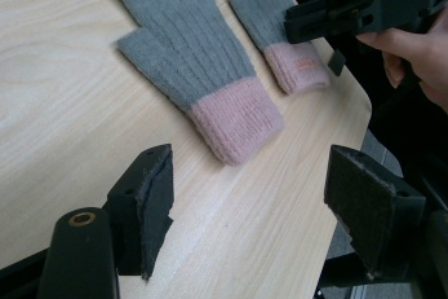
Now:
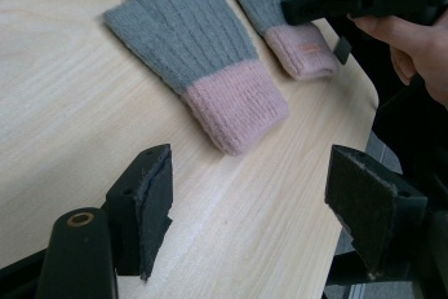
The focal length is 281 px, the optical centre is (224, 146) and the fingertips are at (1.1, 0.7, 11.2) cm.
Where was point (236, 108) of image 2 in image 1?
[236, 122]
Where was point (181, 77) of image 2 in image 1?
[186, 96]
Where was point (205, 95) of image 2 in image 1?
[208, 112]
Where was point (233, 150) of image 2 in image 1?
[232, 161]
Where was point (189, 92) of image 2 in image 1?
[193, 110]
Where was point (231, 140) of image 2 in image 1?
[231, 152]
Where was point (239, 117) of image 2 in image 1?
[238, 131]
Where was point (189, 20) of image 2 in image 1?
[192, 43]
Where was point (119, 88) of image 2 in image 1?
[131, 107]
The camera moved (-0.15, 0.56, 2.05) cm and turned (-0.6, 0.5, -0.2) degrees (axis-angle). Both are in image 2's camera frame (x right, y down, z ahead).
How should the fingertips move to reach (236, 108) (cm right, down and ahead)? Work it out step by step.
Same point in image 1: (236, 122)
Lens distortion: small
Without the rotation = (236, 122) rotated by (0.6, -0.5, 0.2) degrees = (234, 119)
Disparity in y = 119 - 108 = 11 px
Pixels from centre = 119 - 146 = -27 px
Depth = (focal length · move down - pixels from centre · move ahead) / disparity = (281 · 0.56 - (-27) · 2.05) / 11 = (157.36 - (-55.35)) / 11 = 212.71 / 11 = 19.3 cm
Right of the camera = (x - centre x) · depth / focal length = (236 - 224) · 19.3 / 281 = 0.8 cm
Down from the camera = (y - centre y) · depth / focal length = (108 - 146) · 19.3 / 281 = -2.6 cm
Offset = (right, down, depth) - fingertips = (0.8, -2.6, 19.3) - (1.1, 0.7, 11.2) = (-0.3, -3.3, 8.1) cm
Is that point where the fingertips would close? no
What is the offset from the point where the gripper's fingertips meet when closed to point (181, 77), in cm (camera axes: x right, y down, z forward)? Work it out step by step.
Same point in image 1: (186, 96)
Lens distortion: small
Without the rotation = (186, 96) rotated by (0.6, -0.5, 0.2) degrees = (184, 93)
Disparity in y = 93 - 77 = 16 px
Pixels from centre = 93 - 146 = -53 px
Depth = (focal length · move down - pixels from centre · move ahead) / disparity = (281 · 0.56 - (-53) · 2.05) / 16 = (157.36 - (-108.65)) / 16 = 266.01 / 16 = 16.6 cm
Right of the camera = (x - centre x) · depth / focal length = (181 - 224) · 16.6 / 281 = -2.5 cm
Down from the camera = (y - centre y) · depth / focal length = (77 - 146) · 16.6 / 281 = -4.1 cm
Offset = (right, down, depth) - fingertips = (-2.5, -4.1, 16.6) - (1.1, 0.7, 11.2) = (-3.6, -4.8, 5.4) cm
Is that point where the fingertips would close? no
